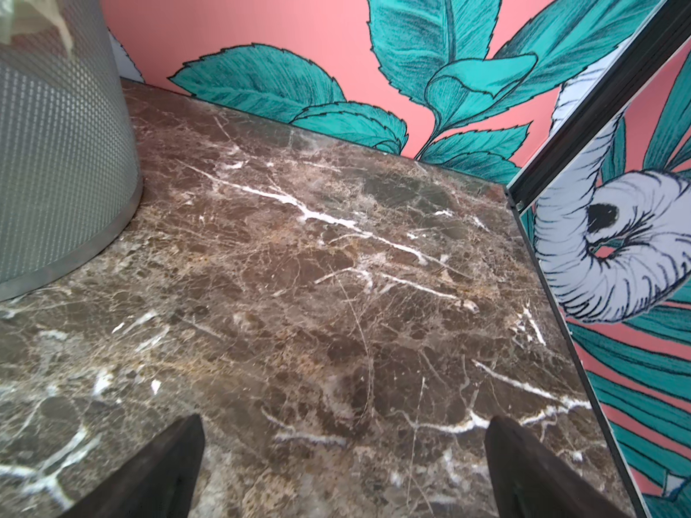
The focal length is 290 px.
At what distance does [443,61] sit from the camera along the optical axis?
37.4cm

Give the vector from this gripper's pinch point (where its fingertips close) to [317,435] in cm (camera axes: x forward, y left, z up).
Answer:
(10.1, 1.7, -5.9)

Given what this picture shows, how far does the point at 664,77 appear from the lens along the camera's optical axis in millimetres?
335

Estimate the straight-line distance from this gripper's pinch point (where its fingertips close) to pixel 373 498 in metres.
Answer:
0.13

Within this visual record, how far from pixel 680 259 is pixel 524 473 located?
0.36 metres

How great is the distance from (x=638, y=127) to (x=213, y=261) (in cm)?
49.0

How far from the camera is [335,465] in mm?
187

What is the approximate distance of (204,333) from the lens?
21.3cm

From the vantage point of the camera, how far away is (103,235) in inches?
8.78

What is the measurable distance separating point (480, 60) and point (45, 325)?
0.49m

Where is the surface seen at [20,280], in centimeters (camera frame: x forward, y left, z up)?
(18.8, 21.4, -1.3)

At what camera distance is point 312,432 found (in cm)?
19.4

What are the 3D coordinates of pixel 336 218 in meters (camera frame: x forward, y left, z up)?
(0.316, 0.010, 0.040)

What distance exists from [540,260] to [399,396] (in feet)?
1.16

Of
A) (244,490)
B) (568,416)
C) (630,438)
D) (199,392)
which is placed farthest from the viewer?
(630,438)

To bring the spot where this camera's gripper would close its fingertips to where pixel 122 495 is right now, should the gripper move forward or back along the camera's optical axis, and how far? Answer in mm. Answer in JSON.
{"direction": "back", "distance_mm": 31}

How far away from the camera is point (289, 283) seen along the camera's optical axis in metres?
0.26

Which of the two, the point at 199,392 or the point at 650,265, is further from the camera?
the point at 650,265

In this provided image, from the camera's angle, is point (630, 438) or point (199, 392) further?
point (630, 438)

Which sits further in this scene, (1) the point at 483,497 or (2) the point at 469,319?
(2) the point at 469,319

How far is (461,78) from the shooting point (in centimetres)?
38.7

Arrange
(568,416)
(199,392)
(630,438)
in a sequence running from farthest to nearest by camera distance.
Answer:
(630,438) → (568,416) → (199,392)

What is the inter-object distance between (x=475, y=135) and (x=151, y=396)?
480mm

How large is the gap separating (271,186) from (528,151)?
1.297ft

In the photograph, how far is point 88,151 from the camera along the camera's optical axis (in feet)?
0.61

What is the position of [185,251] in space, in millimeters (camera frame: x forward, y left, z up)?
(247, 137, 6)

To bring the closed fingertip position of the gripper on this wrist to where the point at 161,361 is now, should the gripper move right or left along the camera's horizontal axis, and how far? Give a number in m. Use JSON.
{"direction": "left", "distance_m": 0.123}
